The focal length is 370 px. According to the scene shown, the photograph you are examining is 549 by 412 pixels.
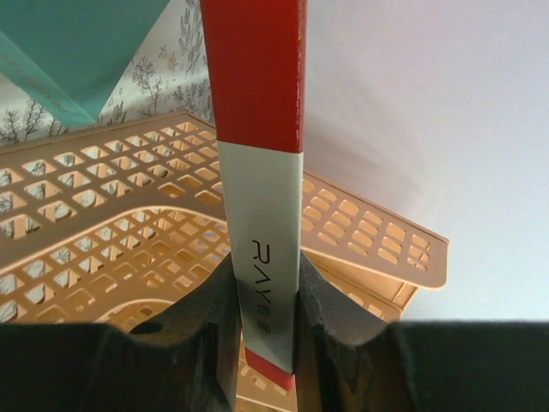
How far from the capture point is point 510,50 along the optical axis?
0.902ft

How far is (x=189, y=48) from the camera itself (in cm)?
33.4

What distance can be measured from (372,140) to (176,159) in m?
0.189

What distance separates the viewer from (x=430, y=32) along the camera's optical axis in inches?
11.57

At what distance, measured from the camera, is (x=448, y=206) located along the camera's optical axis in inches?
14.06

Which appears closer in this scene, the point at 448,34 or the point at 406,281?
the point at 406,281

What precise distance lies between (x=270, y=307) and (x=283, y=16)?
0.267ft

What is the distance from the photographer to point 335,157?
390 millimetres

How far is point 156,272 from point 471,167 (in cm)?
28.3

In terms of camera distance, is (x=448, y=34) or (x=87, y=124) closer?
(x=87, y=124)

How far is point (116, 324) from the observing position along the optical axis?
240 mm

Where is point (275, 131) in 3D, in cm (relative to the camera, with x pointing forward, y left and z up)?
(7.9, 0.0, 1.6)

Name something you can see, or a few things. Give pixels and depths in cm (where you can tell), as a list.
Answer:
- flat teal box (56,43): 20.2 cm
- flat red box (257,69): 7.3 cm
- peach plastic lattice rack (73,215)

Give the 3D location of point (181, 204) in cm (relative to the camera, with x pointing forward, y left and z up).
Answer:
(23.5, 5.9, 0.1)

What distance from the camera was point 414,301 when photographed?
0.434 meters

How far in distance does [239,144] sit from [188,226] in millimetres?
282

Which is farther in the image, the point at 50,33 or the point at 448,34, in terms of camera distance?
the point at 448,34

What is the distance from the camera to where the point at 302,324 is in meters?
0.095
